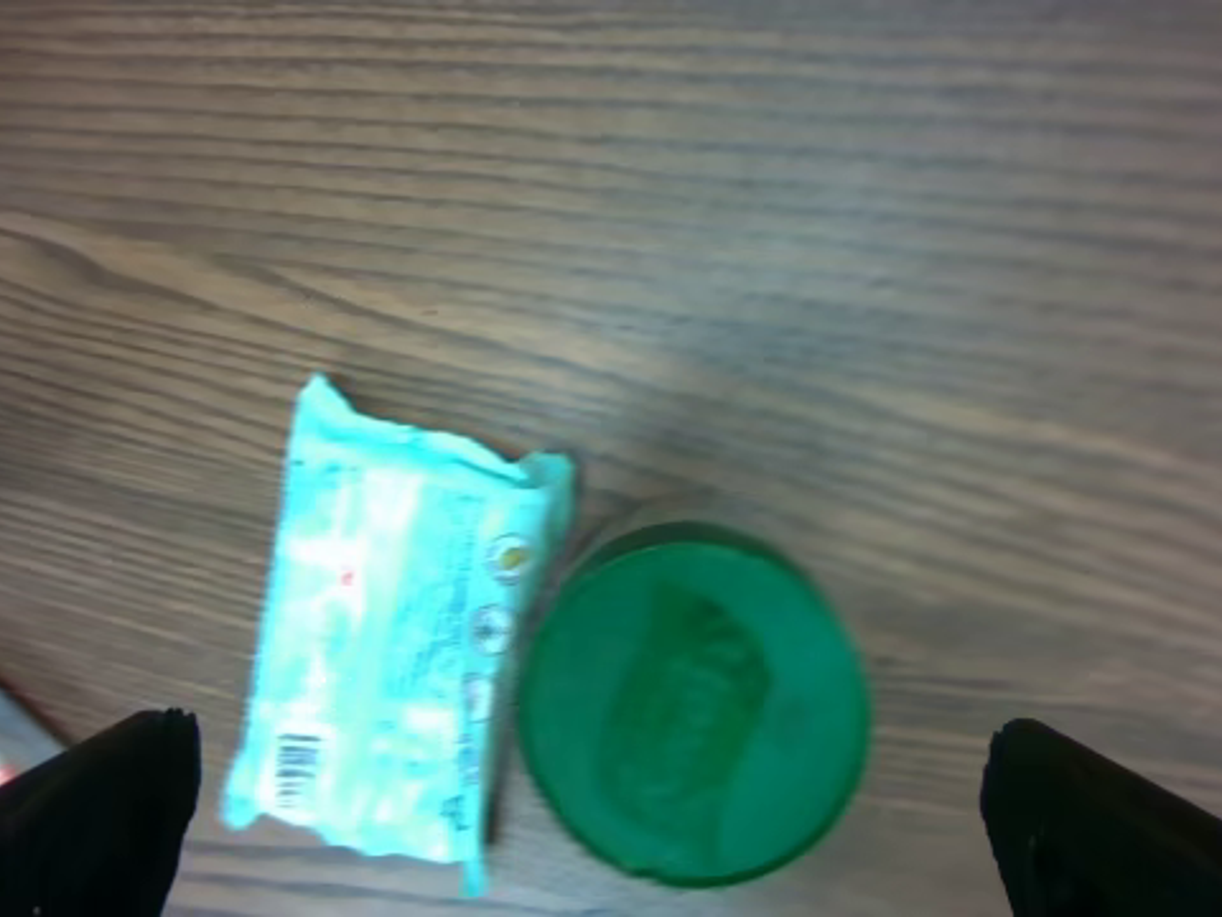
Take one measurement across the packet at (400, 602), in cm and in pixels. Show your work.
True span ≈ 12.0 cm
Endpoints: (343, 845), (440, 433)
Span in the image = sqrt((440 - 343)^2 + (845 - 433)^2) = 423 px
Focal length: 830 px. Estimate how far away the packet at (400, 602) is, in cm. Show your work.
Distance from the camera = focal length * true span / span in the image = 830 * 12.0 / 423 = 23.5 cm
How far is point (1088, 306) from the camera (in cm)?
22.2
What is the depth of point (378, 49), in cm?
23.6
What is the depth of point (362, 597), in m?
0.220
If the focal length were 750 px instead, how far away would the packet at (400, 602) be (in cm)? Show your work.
Distance from the camera = focal length * true span / span in the image = 750 * 12.0 / 423 = 21.3 cm
